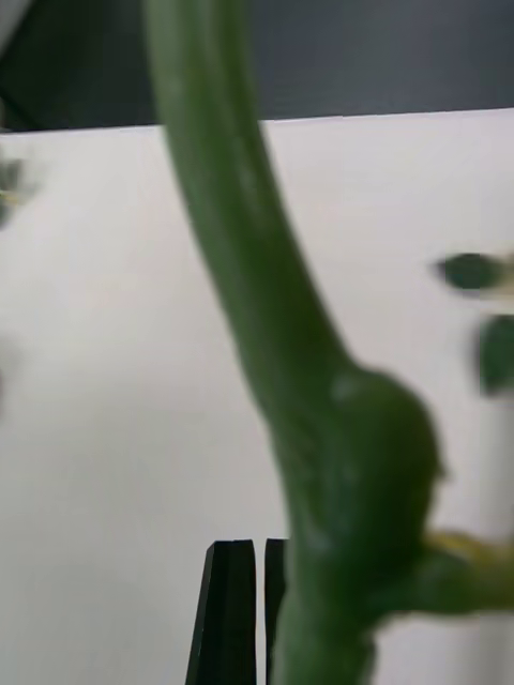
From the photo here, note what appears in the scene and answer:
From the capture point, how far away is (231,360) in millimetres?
335

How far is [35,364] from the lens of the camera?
0.41 m

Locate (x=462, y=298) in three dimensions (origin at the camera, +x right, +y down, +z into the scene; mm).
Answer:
(146, -32, 290)

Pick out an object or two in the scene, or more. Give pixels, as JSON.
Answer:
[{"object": "stem", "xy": [272, 344]}]

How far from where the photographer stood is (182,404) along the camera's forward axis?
33.7 cm

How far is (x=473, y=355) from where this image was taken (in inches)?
10.84

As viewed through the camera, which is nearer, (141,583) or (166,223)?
(141,583)

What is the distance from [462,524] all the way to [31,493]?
33.3cm

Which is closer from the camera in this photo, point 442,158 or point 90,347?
point 442,158

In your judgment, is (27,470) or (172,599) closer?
(172,599)

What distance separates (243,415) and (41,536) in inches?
7.75

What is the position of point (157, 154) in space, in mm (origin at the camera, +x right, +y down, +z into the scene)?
(-100, -203, 447)

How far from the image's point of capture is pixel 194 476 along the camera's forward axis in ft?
1.03

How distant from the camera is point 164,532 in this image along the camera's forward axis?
1.005 ft

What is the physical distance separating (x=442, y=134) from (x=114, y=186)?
1.069 ft

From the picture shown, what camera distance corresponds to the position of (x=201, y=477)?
1.020ft

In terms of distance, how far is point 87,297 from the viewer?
41.3cm

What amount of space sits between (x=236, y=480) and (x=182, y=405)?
74 mm
